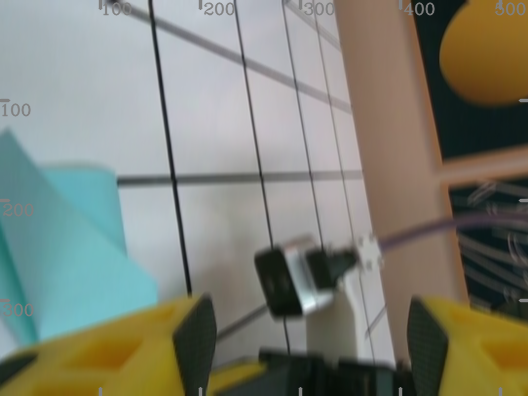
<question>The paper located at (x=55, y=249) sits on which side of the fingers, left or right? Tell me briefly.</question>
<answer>Easy: left.</answer>
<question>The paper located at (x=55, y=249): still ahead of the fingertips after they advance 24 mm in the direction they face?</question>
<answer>yep</answer>
